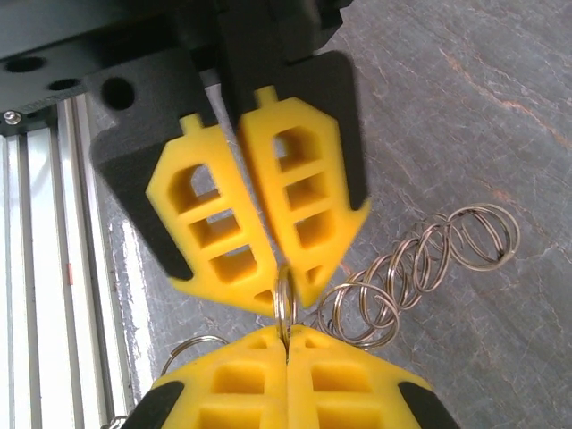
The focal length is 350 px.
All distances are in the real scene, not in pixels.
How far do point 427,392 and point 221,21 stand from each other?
77mm

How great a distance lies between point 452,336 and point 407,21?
35.3cm

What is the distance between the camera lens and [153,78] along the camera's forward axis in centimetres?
6.7

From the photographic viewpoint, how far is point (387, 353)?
0.910 feet

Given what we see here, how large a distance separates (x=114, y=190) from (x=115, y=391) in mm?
257

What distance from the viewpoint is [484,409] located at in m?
0.26

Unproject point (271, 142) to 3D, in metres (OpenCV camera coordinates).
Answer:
(-0.004, -0.015, 0.077)

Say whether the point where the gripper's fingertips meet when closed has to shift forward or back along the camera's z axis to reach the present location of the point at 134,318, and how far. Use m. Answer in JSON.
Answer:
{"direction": "forward", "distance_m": 0.189}

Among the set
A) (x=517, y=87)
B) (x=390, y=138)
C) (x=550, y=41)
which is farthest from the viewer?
(x=550, y=41)

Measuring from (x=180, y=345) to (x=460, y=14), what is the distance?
47.6 centimetres

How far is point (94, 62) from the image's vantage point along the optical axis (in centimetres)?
7.0

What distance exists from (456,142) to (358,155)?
31.3 cm

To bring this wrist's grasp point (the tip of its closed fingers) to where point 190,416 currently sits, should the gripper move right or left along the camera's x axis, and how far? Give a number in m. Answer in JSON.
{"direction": "left", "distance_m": 0.016}

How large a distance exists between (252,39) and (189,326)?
259 mm

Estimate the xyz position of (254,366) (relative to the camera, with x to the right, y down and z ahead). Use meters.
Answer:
(-0.007, 0.032, 0.071)

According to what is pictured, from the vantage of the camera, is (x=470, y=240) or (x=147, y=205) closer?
(x=147, y=205)

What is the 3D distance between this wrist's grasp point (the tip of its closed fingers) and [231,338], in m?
0.20

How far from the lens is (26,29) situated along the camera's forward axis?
2.29 inches

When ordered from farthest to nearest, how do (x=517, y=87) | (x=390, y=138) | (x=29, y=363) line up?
(x=517, y=87), (x=390, y=138), (x=29, y=363)

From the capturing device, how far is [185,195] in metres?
0.08

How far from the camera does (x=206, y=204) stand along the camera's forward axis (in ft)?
0.26

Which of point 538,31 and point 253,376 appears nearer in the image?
point 253,376

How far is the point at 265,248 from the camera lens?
3.47 inches

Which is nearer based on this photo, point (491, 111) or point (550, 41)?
point (491, 111)

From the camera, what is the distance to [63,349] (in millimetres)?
273

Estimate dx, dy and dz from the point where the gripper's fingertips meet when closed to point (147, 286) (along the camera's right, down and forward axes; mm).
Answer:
(-120, 28, 198)

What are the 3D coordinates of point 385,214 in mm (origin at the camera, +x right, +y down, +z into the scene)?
(88, 3, 321)
